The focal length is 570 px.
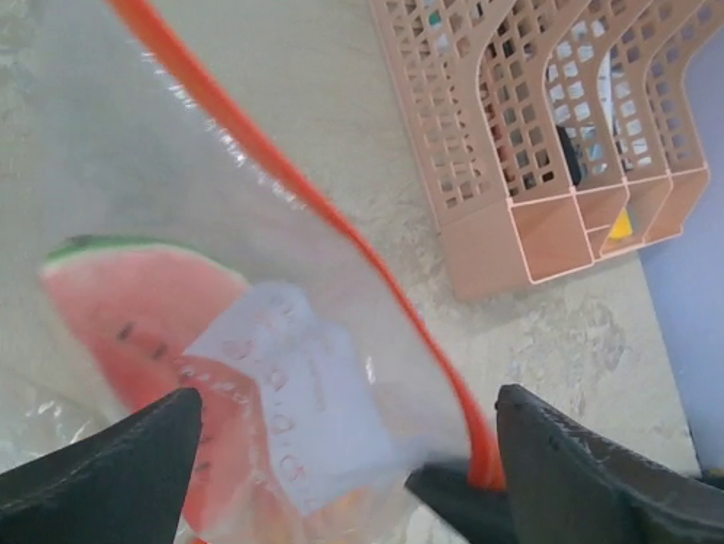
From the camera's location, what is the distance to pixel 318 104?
47.2 cm

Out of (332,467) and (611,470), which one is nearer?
(611,470)

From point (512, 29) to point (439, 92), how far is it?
9.3 centimetres

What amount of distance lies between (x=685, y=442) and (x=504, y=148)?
0.412 meters

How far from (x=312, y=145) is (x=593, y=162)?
27.5 cm

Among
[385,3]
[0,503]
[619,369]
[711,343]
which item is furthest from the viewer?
[711,343]

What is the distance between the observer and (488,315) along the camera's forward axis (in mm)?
520

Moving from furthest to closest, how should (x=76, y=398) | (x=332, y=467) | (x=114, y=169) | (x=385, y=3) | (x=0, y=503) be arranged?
(x=385, y=3) → (x=114, y=169) → (x=76, y=398) → (x=332, y=467) → (x=0, y=503)

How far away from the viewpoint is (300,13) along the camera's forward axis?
0.482 m

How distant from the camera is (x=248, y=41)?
45.1cm

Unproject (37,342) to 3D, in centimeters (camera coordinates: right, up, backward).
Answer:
(-19.0, -4.1, -33.3)

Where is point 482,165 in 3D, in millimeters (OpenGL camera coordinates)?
(97, 85, -455)

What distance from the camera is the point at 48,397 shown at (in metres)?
0.329

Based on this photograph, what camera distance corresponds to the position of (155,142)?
15.56 inches

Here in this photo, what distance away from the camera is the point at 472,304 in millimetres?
512

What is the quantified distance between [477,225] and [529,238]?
0.273ft

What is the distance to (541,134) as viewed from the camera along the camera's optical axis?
19.71 inches

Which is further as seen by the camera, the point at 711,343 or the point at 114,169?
the point at 711,343

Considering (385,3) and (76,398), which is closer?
(76,398)

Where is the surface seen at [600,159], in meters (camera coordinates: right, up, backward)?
(0.228, 0.107, -0.537)

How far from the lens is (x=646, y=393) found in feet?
2.029

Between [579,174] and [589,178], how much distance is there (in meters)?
0.027
